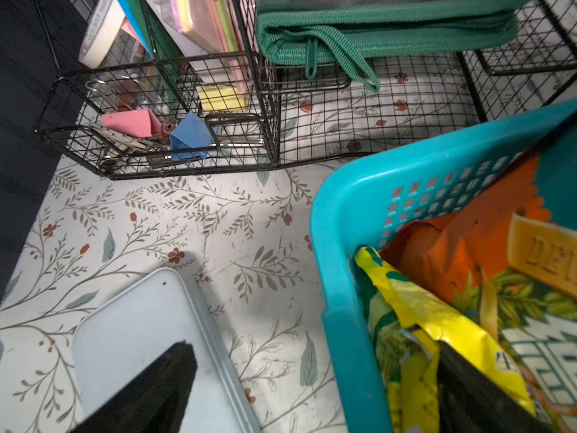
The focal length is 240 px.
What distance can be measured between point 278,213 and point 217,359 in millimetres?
122

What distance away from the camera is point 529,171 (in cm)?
9.1

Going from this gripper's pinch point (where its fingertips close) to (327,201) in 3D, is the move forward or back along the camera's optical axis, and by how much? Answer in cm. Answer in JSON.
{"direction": "forward", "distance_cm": 2.3}

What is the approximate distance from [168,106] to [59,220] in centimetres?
15.8

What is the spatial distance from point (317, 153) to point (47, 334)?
0.948 feet

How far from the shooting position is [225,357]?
185mm

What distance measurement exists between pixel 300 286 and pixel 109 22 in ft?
0.83

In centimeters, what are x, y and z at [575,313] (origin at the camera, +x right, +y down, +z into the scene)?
(9.3, 2.9, 7.2)

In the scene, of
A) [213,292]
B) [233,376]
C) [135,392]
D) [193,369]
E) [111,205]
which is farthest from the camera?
[111,205]

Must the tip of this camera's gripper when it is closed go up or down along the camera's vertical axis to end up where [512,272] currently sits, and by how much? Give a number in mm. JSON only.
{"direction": "up", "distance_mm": 29}

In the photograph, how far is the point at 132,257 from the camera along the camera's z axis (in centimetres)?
24.2

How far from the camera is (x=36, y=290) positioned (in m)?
0.24

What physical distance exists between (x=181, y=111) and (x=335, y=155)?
0.18m

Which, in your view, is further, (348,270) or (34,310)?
(34,310)

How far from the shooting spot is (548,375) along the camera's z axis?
0.08 metres

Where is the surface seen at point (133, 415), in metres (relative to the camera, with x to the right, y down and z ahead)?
(-0.041, 0.050, 0.068)

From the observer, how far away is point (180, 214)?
0.825 ft

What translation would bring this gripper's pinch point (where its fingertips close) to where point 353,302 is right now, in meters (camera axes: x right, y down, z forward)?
(0.021, -0.016, 0.005)

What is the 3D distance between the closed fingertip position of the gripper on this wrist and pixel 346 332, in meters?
0.02

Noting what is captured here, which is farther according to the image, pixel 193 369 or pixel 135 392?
pixel 193 369

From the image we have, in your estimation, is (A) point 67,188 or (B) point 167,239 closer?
(B) point 167,239

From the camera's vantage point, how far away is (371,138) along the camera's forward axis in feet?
0.82

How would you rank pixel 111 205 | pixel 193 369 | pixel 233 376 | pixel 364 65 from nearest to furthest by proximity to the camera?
pixel 193 369
pixel 364 65
pixel 233 376
pixel 111 205

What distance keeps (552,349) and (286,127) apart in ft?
0.83

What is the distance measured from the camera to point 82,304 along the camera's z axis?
231 millimetres

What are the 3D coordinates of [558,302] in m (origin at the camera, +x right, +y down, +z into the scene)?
(0.092, 0.027, 0.076)

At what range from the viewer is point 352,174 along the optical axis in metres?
0.12
